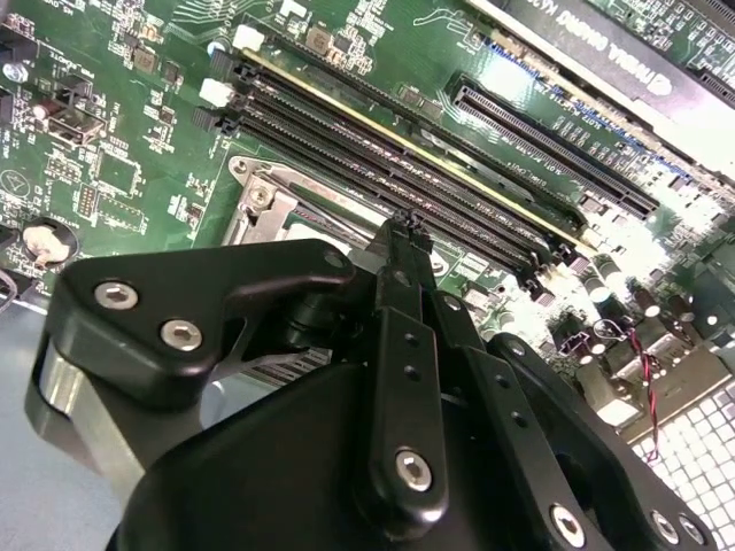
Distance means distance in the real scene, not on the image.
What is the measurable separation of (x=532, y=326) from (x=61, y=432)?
0.638 feet

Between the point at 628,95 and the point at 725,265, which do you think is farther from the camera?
the point at 725,265

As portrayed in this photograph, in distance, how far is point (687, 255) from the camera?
19.2 cm

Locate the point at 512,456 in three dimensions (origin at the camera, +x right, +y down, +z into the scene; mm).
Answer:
(24, 30, 74)

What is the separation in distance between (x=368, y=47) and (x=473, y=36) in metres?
0.036

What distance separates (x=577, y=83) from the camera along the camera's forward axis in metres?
0.096

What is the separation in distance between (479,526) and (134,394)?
0.183 feet

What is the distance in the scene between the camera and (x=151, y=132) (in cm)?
17.8

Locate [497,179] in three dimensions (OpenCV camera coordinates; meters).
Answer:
(0.046, -0.033, 0.160)

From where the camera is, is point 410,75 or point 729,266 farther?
point 729,266

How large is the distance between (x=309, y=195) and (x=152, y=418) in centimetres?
13.1

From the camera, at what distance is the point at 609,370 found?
0.217 metres

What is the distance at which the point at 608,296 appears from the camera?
0.206 m

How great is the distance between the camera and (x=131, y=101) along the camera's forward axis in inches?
6.78

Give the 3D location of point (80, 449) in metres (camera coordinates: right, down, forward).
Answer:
(-0.049, 0.030, 0.077)

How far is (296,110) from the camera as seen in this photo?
0.167m

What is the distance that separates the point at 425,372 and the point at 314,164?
0.371 feet

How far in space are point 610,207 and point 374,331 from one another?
0.135 m

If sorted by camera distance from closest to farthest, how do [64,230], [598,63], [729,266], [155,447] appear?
[155,447] → [598,63] → [729,266] → [64,230]

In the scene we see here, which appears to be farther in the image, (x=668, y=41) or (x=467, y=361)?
(x=668, y=41)

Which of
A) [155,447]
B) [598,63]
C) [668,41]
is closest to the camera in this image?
[155,447]

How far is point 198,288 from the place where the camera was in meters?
0.081

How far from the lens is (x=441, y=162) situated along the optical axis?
14.3 cm
